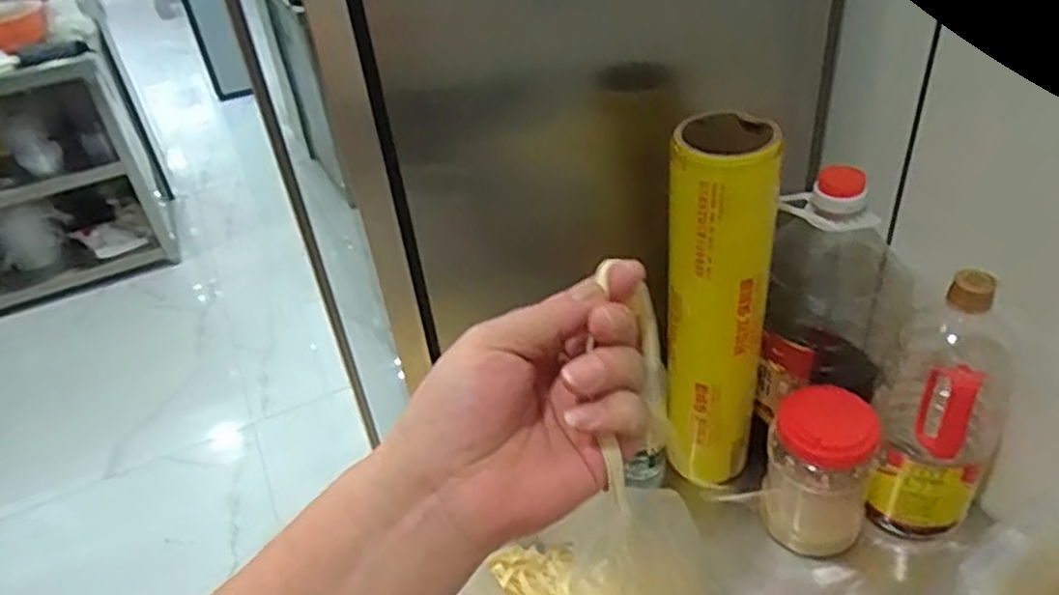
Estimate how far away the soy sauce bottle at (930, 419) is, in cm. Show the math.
Opposite edges: (997, 281), (884, 530)
Actual span ≈ 26.3 cm
Span in the image = √((997 - 884)² + (530 - 281)²) = 273 px
Focal length ≈ 750 px
Depth = focal length × actual span / span in the image = 750 × 26.3 / 273 = 72.3 cm
